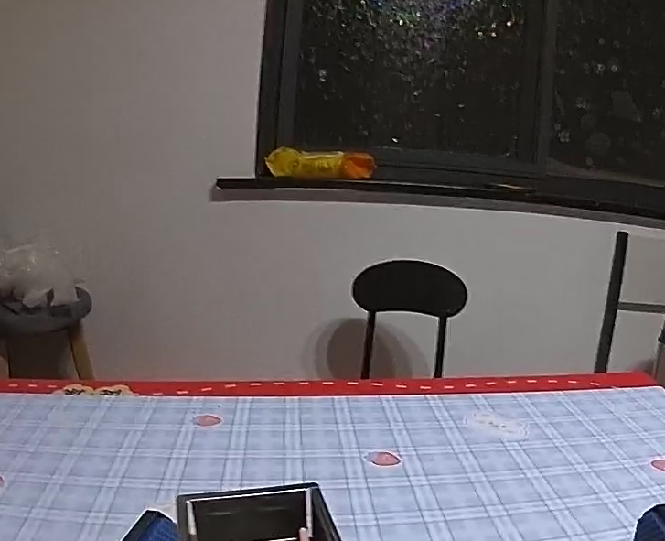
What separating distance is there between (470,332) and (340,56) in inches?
31.36

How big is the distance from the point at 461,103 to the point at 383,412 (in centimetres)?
109.3

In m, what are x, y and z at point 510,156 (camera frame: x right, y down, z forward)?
(0.480, -0.324, 1.477)

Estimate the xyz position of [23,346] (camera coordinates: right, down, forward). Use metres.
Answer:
(-0.722, 0.149, 1.160)

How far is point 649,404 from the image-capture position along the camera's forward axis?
0.584 metres

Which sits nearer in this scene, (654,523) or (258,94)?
(654,523)

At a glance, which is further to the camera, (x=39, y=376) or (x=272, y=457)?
(x=39, y=376)

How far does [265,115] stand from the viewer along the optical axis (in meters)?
1.339

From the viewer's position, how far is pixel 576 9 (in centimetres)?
140.2

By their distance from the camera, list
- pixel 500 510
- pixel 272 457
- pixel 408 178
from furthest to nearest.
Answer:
1. pixel 408 178
2. pixel 272 457
3. pixel 500 510

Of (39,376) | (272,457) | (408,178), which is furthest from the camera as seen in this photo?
(408,178)

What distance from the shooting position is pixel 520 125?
146.3 centimetres

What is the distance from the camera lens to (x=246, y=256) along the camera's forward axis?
134.7cm

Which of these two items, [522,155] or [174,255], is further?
[522,155]

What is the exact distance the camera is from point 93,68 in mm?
1234

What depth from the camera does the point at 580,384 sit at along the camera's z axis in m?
0.644

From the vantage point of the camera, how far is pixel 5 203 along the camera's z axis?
1.261 m

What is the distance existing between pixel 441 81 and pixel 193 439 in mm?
1207

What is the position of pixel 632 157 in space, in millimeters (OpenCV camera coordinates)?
(890, -369, 1513)

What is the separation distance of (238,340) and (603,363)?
1021mm

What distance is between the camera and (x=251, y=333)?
1.381 m

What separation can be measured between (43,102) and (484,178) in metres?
1.153

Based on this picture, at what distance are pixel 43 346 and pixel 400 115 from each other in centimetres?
104.8
